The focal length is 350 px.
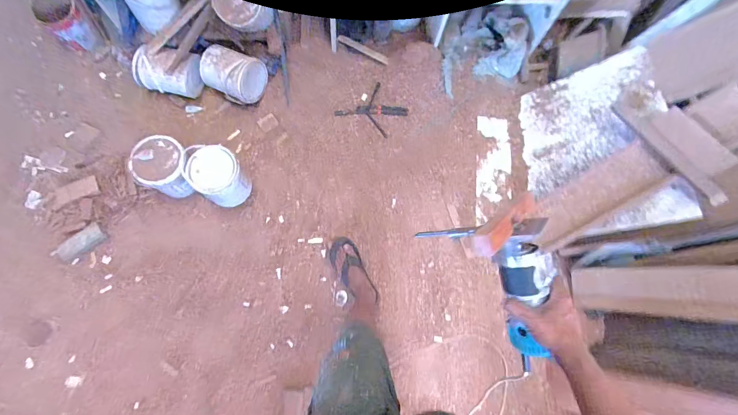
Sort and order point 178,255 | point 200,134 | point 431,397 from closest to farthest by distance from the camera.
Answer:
point 431,397, point 178,255, point 200,134

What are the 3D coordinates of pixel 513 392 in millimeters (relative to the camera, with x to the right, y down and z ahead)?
(542, 696, 1324)

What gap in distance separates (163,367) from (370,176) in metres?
1.12

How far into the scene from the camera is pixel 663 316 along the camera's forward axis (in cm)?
124.8

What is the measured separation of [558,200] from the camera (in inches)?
53.54

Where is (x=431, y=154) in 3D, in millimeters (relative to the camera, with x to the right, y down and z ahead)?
(287, -241, 1614)

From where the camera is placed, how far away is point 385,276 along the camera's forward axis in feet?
4.70

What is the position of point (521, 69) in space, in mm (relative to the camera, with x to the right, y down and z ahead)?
(771, -698, 1785)

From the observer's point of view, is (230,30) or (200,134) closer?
(230,30)

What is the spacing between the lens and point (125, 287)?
4.686 feet

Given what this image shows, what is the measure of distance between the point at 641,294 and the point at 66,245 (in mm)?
2231

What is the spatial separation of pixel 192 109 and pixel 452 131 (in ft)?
4.05

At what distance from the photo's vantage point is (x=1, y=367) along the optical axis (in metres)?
1.33

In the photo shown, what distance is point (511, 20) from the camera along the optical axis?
1682 mm

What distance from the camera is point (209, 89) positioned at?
1.65m

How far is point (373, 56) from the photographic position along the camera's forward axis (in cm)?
167.0

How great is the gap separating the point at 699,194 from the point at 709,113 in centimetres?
30.9

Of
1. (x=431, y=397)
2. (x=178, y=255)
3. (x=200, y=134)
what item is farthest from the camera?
(x=200, y=134)

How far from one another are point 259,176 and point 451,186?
85.8 centimetres

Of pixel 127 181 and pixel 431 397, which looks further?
pixel 127 181

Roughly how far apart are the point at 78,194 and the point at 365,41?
1.46 metres

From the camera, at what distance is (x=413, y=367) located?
4.377ft

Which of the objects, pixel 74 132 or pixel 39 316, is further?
pixel 74 132
